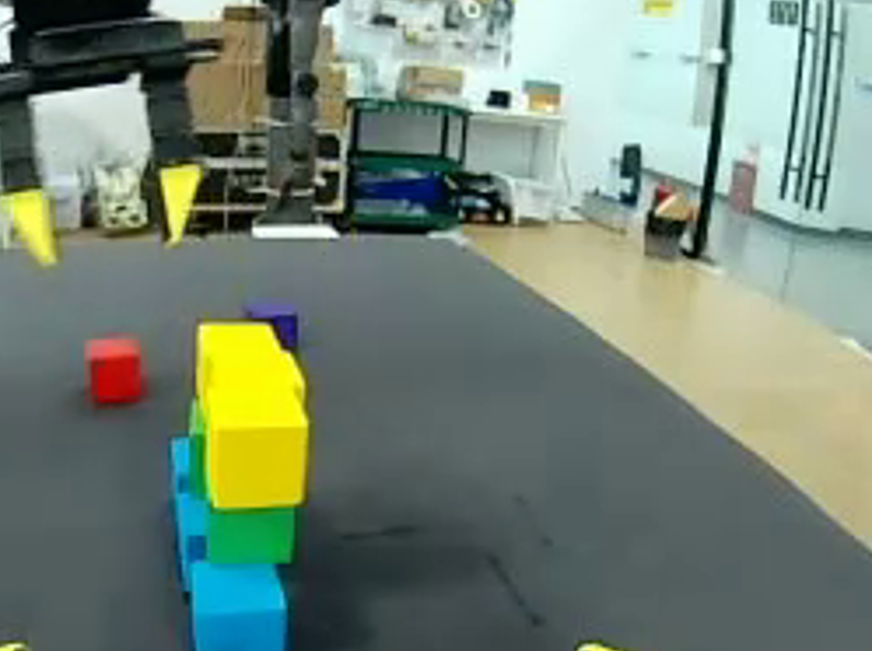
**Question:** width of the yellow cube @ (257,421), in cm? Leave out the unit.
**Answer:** 3.0

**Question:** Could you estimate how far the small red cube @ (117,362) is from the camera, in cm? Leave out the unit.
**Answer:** 42.1

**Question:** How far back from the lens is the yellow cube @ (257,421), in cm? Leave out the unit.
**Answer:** 22.7

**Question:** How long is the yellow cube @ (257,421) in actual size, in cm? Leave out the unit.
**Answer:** 4.7

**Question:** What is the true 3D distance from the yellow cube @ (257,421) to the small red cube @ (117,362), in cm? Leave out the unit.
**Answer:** 22.1

